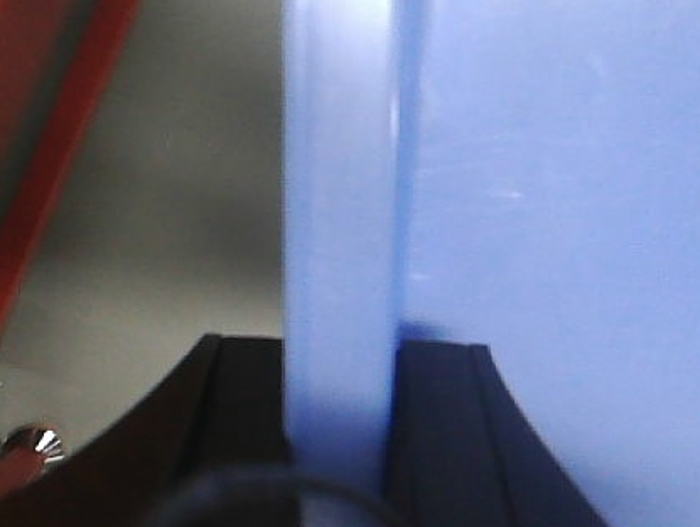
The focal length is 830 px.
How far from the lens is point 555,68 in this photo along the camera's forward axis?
12.9 centimetres

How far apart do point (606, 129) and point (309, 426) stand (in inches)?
2.87

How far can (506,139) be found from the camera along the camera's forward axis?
0.133m

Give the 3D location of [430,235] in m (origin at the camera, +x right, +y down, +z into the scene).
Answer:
(0.013, -0.005, 0.138)

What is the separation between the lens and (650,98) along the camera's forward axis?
133mm

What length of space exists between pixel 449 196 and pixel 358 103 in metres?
0.057

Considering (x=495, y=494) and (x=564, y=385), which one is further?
(x=564, y=385)

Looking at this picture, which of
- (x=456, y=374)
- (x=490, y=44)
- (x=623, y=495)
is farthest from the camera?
(x=623, y=495)

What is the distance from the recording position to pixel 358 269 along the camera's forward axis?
8.9cm

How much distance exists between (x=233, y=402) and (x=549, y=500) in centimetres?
3.6

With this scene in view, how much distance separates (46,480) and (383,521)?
3.3 centimetres

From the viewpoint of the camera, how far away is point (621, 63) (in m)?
0.130

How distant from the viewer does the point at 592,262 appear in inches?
5.64

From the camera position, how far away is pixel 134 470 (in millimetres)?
80

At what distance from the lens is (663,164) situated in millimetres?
137

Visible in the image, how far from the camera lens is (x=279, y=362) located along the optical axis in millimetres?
103

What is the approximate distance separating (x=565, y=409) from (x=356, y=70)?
0.095 metres

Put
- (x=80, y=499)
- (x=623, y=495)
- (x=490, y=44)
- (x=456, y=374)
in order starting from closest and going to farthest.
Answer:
(x=80, y=499), (x=456, y=374), (x=490, y=44), (x=623, y=495)

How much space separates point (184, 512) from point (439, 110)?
0.257ft

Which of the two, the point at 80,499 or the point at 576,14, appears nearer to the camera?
the point at 80,499

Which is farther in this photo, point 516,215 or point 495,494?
point 516,215

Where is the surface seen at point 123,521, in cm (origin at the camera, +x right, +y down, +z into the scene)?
(-1.9, 2.2, 7.1)

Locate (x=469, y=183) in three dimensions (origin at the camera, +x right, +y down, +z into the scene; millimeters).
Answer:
(19, -13, 136)
